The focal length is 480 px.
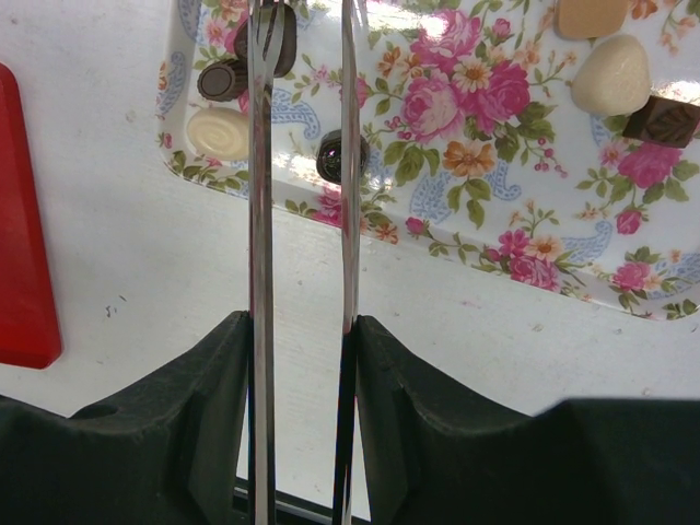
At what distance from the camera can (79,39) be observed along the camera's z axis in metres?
0.24

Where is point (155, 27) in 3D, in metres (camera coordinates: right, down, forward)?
(-0.099, -0.120, 0.234)

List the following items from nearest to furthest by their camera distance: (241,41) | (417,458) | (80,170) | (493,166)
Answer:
(417,458) → (241,41) → (493,166) → (80,170)

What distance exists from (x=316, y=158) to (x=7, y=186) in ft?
0.64

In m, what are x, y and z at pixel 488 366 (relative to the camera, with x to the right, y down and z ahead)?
(0.084, 0.064, 0.297)

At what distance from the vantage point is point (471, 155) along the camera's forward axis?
0.804ft

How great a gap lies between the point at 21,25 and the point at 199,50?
10.1 centimetres

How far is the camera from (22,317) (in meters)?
0.31

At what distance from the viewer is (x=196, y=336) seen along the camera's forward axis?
0.31m

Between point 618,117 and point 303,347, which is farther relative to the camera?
point 303,347

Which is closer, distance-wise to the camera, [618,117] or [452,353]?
[618,117]

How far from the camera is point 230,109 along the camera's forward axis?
0.24 m

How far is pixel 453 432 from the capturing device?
0.05 meters

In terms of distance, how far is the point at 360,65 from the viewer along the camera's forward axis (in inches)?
9.08

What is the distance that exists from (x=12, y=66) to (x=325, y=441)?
11.87 inches

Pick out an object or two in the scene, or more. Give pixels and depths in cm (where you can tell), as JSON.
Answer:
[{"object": "dark chocolate", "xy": [288, 44]}, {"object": "flower-patterned tray", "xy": [506, 273], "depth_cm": 25.5}, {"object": "brown cube", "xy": [665, 118], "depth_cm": 21.8}]

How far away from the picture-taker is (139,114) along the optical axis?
0.827ft
